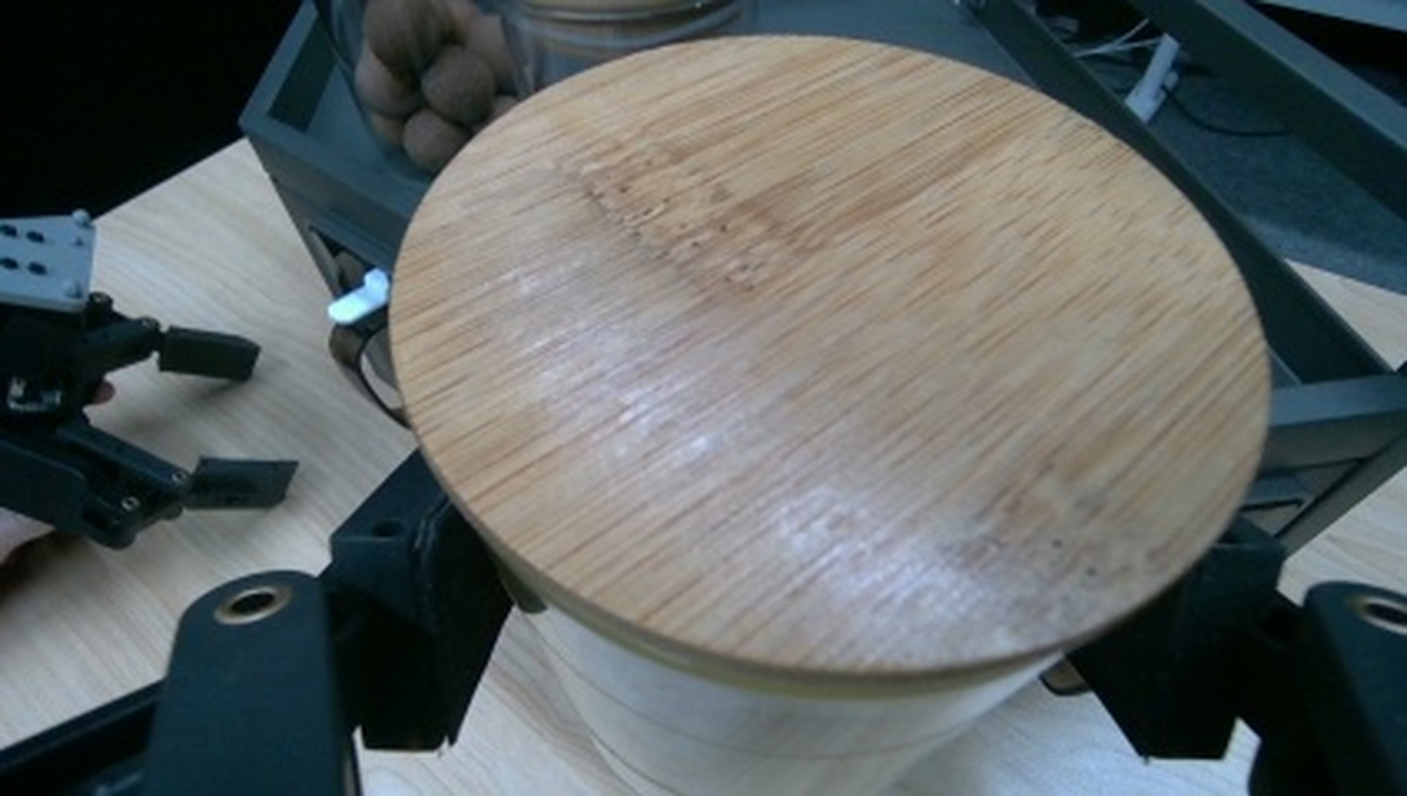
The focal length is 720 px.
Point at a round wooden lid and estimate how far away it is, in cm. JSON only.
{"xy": [827, 343], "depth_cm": 6.2}
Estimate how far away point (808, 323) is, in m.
0.063
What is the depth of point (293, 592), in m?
0.064
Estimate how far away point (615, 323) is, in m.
0.063
